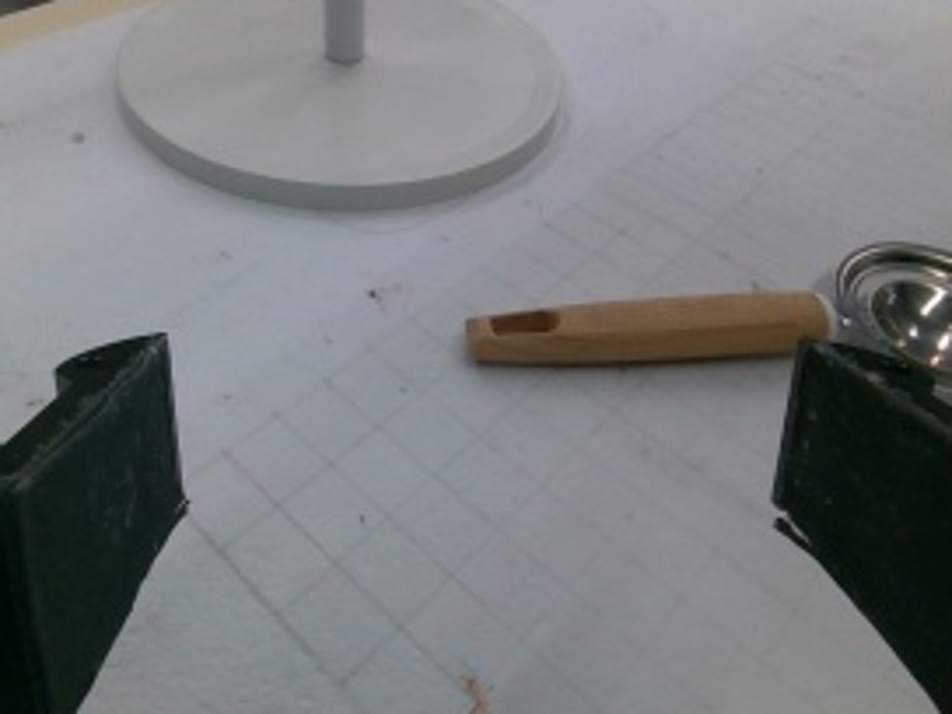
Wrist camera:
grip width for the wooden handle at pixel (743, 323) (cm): 1.8
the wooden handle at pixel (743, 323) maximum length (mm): 121
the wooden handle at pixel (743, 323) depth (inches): 9.7
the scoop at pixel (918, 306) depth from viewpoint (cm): 27.0
